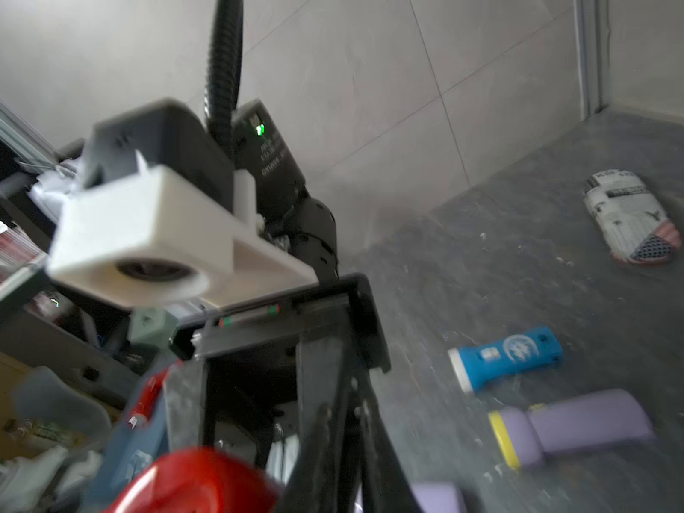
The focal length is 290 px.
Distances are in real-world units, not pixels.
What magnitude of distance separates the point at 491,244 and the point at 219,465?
0.52 m

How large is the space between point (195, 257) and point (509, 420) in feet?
1.07

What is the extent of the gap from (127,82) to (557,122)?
0.88 meters

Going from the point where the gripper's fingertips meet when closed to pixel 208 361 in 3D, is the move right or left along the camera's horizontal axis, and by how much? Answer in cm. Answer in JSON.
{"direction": "left", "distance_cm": 6.2}

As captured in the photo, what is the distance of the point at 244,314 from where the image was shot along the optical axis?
5.56 inches

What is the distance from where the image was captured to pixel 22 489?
638mm

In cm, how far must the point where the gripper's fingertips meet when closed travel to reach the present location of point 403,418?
32.6

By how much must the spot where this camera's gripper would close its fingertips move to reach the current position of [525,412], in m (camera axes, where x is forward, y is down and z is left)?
(0.190, 0.097, -0.183)

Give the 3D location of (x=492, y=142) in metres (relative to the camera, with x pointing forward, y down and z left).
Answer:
(0.642, -0.242, -0.343)

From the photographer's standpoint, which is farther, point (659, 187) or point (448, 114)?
point (448, 114)

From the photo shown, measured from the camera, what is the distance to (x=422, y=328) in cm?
45.4

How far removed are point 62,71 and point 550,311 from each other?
870mm

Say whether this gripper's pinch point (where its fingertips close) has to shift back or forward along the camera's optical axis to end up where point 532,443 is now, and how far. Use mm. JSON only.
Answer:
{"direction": "forward", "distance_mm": 166}

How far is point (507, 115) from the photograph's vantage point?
0.61m

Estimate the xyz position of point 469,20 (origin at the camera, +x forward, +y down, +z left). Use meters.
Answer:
(0.525, -0.407, -0.237)

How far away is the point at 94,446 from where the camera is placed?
0.70 meters

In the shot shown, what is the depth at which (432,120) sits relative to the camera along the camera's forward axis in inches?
24.08

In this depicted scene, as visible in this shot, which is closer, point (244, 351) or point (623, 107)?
point (244, 351)

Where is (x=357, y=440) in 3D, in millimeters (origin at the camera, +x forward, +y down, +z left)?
(77, 46, -4)

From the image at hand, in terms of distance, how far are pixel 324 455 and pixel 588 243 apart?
0.48 meters

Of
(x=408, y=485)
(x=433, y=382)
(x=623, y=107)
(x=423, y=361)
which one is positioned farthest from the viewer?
(x=623, y=107)

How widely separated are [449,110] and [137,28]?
591 millimetres

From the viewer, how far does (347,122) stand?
0.60 metres

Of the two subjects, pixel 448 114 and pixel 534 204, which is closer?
pixel 534 204

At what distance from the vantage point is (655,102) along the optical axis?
478mm

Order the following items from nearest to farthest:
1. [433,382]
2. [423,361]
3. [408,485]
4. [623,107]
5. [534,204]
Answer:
[408,485]
[433,382]
[423,361]
[534,204]
[623,107]

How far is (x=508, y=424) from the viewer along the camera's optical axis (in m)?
0.27
